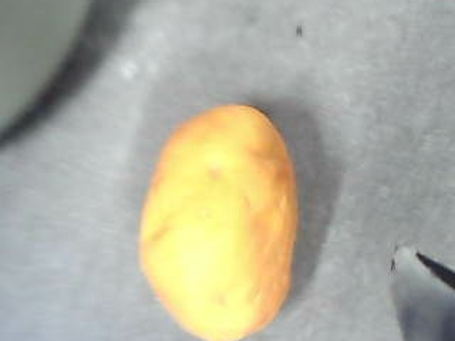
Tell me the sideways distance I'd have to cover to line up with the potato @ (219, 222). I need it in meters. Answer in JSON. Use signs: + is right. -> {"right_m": 0.02}
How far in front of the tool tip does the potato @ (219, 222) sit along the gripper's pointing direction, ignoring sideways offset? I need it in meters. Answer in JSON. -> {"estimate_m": 0.09}
